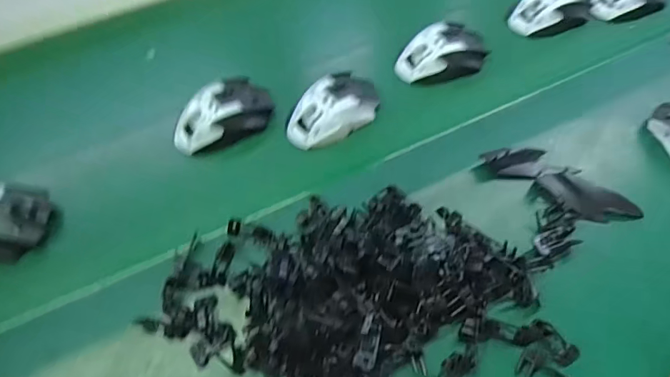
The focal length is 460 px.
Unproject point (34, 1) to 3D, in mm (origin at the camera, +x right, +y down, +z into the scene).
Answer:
(-420, -261, 647)

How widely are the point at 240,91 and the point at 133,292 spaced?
243mm

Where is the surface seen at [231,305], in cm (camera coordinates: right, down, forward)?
(-9.3, 10.5, 41.4)

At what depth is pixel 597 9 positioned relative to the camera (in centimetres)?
61.0

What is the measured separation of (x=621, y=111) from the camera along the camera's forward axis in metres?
0.526

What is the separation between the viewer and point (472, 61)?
55.7 cm

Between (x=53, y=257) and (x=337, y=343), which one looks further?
(x=53, y=257)

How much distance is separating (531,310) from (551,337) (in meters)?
0.030

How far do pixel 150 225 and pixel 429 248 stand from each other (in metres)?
0.497

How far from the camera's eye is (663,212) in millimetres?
459

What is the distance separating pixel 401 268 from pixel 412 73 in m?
0.263

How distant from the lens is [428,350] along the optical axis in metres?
0.393

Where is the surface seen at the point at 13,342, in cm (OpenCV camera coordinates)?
(-30.1, 14.4, 43.3)

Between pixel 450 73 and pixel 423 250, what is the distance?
24.9 cm

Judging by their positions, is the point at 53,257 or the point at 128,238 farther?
the point at 128,238

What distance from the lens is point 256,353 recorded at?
1.274 feet

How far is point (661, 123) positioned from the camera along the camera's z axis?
499 millimetres

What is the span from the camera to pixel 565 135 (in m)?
0.508

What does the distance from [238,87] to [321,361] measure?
310 mm

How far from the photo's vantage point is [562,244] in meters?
0.436

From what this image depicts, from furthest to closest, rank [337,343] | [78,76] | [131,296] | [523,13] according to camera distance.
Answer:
[78,76], [523,13], [131,296], [337,343]

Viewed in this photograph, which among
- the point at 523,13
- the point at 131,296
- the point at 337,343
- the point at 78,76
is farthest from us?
the point at 78,76

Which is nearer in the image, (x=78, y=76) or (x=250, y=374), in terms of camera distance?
(x=250, y=374)
